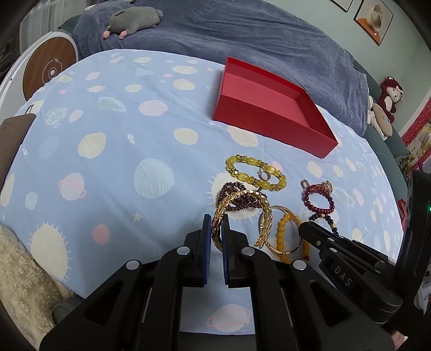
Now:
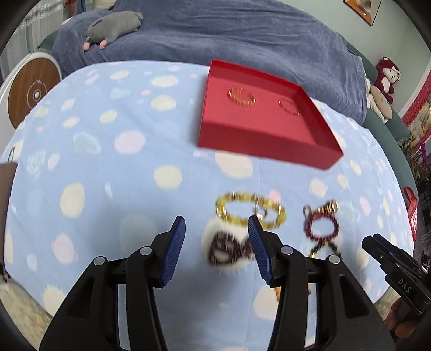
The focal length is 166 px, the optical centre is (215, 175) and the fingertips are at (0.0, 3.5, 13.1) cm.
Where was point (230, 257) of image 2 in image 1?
[237, 206]
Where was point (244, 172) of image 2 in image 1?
[251, 143]
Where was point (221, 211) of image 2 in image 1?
[230, 167]
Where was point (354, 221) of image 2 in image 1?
[349, 206]
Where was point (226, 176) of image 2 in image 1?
[236, 144]
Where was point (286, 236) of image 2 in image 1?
[285, 199]
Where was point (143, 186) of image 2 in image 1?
[163, 140]
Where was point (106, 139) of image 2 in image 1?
[130, 103]
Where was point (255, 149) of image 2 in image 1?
[261, 126]
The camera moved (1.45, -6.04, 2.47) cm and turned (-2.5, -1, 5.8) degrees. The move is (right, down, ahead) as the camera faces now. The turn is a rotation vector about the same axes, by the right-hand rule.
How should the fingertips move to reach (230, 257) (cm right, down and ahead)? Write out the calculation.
Match in image 1: (237, 206)
Lens distortion: too large to triangulate
Estimated depth: about 15.6 cm
Right of the camera: about 1.5 cm
Down from the camera: about 8.5 cm
Offset = (right, down, depth) - fingertips = (1.5, 8.5, 15.6) - (0.0, 3.5, 13.1) = (1.5, 5.0, 2.5) cm
Would closing now pinch that exact spot? no
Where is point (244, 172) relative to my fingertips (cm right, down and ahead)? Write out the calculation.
Match in image 1: (251, 143)
Lens distortion: small
With the camera's turn undone = (251, 143) rotated by (2.5, 1, -5.8) degrees = (251, 132)
Parallax in y = 132 - 172 = -40 px
Pixels from centre = 132 - 175 = -43 px
Depth = (focal length * move down - pixels from centre * move ahead) / parallax = (166 * (-6.04) - (-43) * 2.47) / (-40) = (-1002.64 - (-106.21)) / (-40) = -896.43 / (-40) = 22.4 cm
Right of the camera = (x - centre x) * depth / focal length = (244 - 215) * 22.4 / 166 = 3.9 cm
Down from the camera = (y - centre y) * depth / focal length = (172 - 175) * 22.4 / 166 = -0.4 cm
Offset = (right, down, depth) - fingertips = (3.9, -0.4, 22.4) - (0.0, 3.5, 13.1) = (3.9, -3.9, 9.3) cm
Would closing now pinch that exact spot? no
